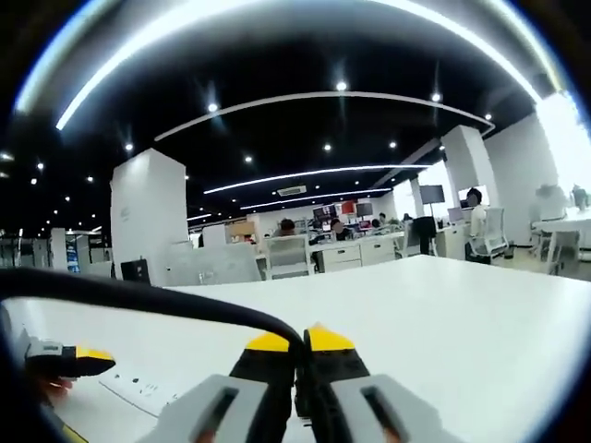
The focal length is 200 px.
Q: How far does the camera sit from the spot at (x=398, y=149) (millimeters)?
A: It's 4073 millimeters away.
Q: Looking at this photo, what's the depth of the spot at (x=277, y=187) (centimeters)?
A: Estimated at 456.0 centimeters.
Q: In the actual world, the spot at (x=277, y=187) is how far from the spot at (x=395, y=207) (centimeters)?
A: Close to 309.6 centimeters.
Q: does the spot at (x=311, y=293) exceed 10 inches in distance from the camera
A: yes
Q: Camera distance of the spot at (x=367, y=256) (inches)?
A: Looks like 80.1 inches.
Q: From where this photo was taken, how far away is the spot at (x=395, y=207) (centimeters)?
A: 469.5 centimeters from the camera.
